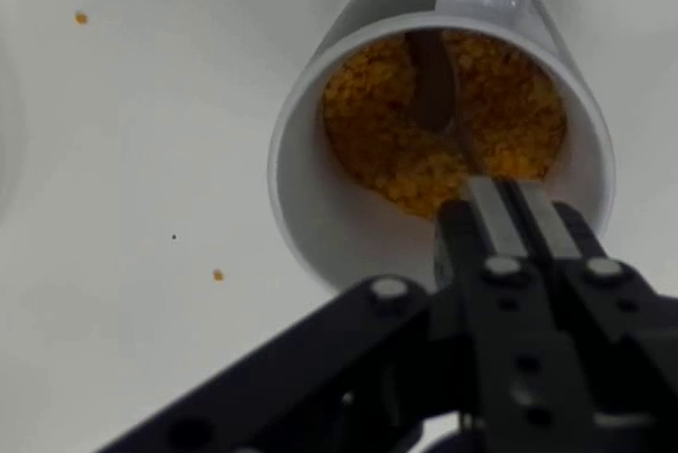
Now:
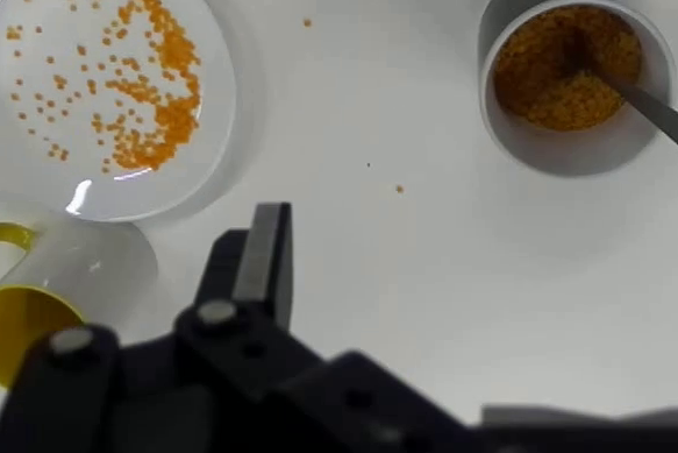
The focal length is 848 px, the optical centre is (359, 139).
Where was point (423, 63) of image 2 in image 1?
[255, 93]
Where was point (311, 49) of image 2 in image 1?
[86, 57]
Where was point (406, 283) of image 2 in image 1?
hidden
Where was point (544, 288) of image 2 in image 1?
hidden
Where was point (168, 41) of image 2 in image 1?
out of view
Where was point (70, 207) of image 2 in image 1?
out of view
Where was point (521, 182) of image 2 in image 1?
hidden
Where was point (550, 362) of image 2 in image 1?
out of view
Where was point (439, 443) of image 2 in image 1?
on the gripper
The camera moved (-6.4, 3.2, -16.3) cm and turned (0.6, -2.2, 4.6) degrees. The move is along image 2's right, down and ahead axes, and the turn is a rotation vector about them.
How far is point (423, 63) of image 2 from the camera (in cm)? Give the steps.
Same point in image 1: (255, 93)
Lens distortion: small
Without the rotation = (255, 93) rotated by (-0.6, 2.2, -4.6) degrees = (285, 109)
Parallax in x = 285 − 423 = -138 px
Pixels from centre = 285 − 359 = -74 px
Depth = (focal length × move right − pixels from centre × move ahead) ÷ parallax = (848 × (-6.4) − (-74) × (-16.3)) ÷ (-138) = (-5427.2 − 1206.2) ÷ (-138) = -6633.4 ÷ (-138) = 48.1 cm
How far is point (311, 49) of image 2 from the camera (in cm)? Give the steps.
Same point in image 1: (86, 57)
Lens distortion: small
Without the rotation = (86, 57) rotated by (-0.6, 2.2, -4.6) degrees = (116, 87)
Parallax in x = 116 − 311 = -195 px
Pixels from centre = 116 − 359 = -243 px
Depth = (focal length × move right − pixels from centre × move ahead) ÷ parallax = (848 × (-6.4) − (-243) × (-16.3)) ÷ (-195) = (-5427.2 − 3960.9) ÷ (-195) = -9388.1 ÷ (-195) = 48.1 cm
